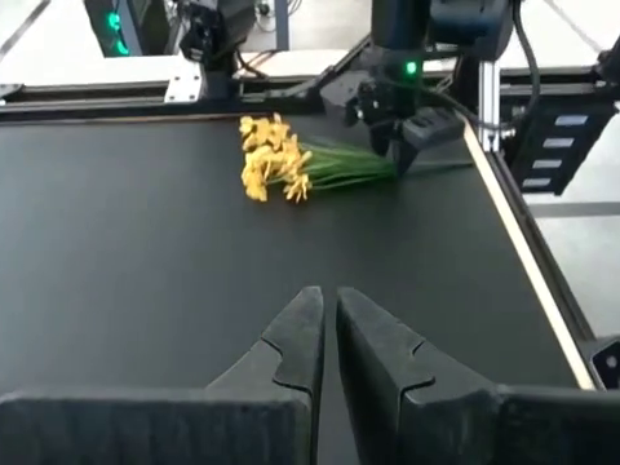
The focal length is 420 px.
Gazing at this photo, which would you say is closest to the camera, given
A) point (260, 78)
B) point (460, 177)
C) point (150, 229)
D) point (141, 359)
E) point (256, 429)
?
point (256, 429)

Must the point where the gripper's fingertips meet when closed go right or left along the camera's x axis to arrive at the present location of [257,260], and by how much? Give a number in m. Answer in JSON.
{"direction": "left", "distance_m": 0.063}

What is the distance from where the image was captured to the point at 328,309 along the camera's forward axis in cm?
9.2

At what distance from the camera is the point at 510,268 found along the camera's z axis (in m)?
0.448

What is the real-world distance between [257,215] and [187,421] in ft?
1.531

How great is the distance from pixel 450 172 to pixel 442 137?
0.128 meters

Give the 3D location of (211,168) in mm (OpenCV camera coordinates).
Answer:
(-131, -84, 548)

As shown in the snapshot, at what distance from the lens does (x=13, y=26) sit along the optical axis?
9.200 feet

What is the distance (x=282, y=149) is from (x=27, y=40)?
303.6cm

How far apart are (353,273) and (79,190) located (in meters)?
0.361

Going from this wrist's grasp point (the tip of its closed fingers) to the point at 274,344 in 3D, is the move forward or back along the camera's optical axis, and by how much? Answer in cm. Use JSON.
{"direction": "back", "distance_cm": 3.7}

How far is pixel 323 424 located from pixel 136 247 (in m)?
0.277

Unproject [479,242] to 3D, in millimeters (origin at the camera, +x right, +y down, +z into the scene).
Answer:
(188, 11, 472)

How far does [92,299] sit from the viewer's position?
1.376 feet

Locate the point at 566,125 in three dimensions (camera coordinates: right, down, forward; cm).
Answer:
(40.3, -16.8, 67.1)

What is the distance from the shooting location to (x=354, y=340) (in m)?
0.082

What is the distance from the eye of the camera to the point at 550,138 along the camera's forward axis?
68.6 cm

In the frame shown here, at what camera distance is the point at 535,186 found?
2.478 ft

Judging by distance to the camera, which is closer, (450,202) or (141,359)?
(141,359)

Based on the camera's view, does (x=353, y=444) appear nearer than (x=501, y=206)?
Yes

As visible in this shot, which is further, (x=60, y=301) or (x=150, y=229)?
(x=150, y=229)

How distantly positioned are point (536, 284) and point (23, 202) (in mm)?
601

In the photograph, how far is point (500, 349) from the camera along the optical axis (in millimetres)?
388

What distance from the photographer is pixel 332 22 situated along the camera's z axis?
259.2 centimetres

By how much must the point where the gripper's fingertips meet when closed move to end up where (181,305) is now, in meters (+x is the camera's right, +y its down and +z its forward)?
(-0.135, 0.053, 0.305)

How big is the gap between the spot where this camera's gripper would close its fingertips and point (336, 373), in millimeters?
284

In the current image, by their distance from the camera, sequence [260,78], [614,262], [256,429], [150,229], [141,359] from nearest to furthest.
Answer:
[256,429], [141,359], [150,229], [260,78], [614,262]
